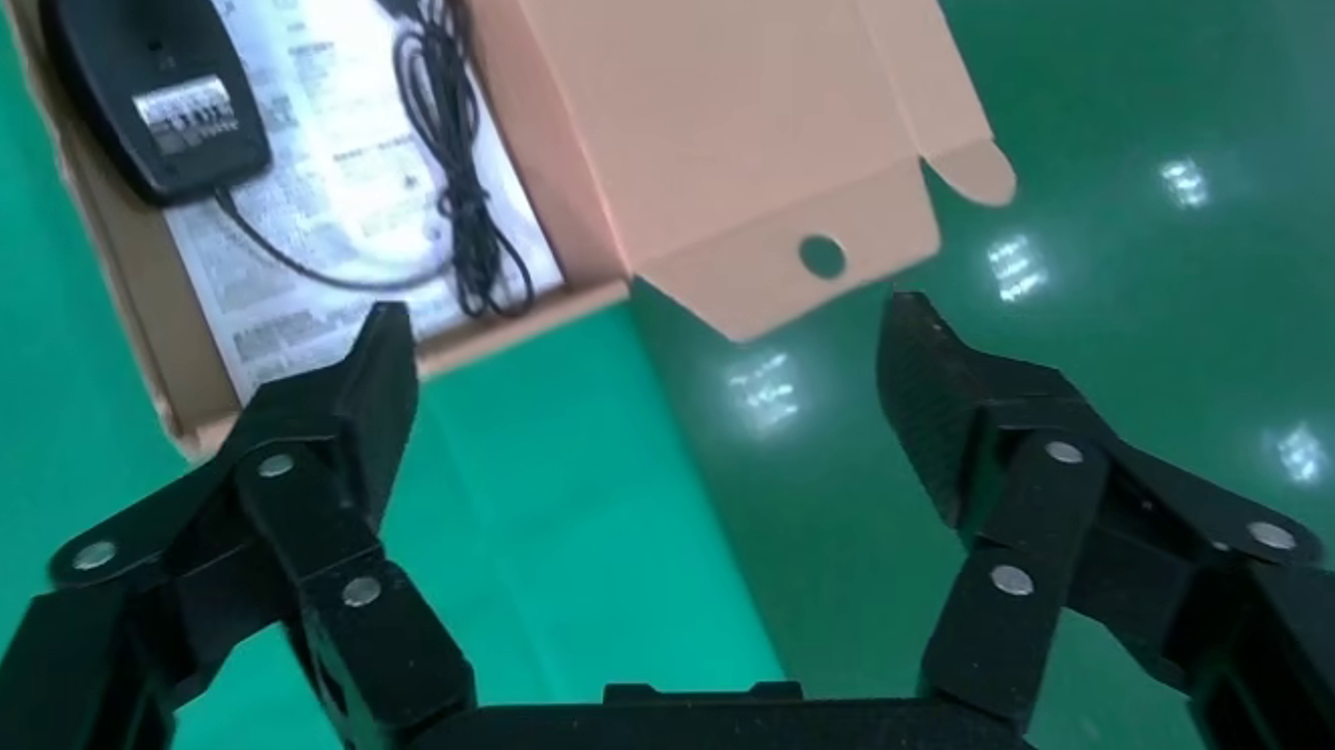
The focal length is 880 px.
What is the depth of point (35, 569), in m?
0.303
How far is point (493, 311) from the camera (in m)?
0.397
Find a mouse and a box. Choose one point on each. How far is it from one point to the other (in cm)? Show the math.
Mouse: pixel (152, 59), depth ≈ 32.6 cm
Box: pixel (188, 382), depth ≈ 33.5 cm
Difference in the image plane ≈ 12.2 cm
Depth difference = 33.5 − 32.6 = 0.9 cm
Straight-line distance = √(difference in the image plane² + depth difference²) = √(12.2² + 0.9²) = 12.2 cm
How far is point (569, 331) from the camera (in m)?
0.421
